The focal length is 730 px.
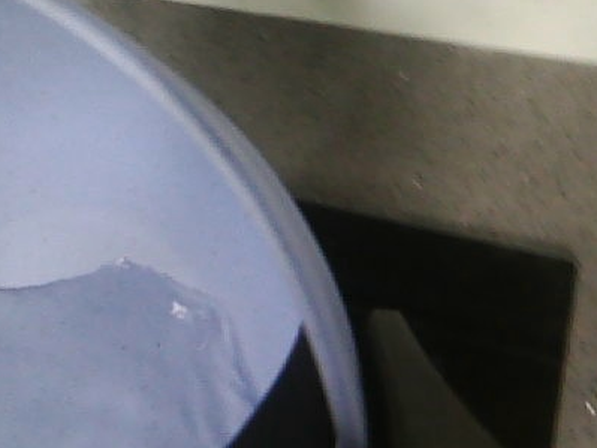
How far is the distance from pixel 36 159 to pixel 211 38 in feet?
0.94

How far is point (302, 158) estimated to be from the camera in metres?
0.39

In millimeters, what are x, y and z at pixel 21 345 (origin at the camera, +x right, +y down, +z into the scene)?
(-56, 24, 158)

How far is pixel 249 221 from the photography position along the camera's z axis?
0.14 meters

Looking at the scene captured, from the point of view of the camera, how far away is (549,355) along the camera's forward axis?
319mm

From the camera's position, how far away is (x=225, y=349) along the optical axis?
0.15m

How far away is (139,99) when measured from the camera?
14.1cm

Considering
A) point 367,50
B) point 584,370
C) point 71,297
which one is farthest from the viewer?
point 367,50

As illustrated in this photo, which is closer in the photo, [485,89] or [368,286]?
[368,286]

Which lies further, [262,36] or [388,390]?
[262,36]

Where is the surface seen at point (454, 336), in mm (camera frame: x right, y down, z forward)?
(70, 50, 330)

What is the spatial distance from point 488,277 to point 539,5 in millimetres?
145

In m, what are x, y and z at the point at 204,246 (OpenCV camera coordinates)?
(-0.019, 0.004, 0.152)

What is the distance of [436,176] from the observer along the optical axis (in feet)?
1.20

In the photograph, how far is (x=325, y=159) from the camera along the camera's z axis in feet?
1.25

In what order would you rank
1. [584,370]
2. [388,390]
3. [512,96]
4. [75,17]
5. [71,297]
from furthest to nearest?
[512,96] > [584,370] > [71,297] > [75,17] > [388,390]

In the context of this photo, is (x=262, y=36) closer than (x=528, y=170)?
No

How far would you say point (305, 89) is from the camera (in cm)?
39.8

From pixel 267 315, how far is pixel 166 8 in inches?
13.02

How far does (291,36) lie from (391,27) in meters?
0.06

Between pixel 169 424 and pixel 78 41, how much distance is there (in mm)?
77

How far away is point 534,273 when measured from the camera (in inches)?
13.06

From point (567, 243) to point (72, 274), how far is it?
0.25 m
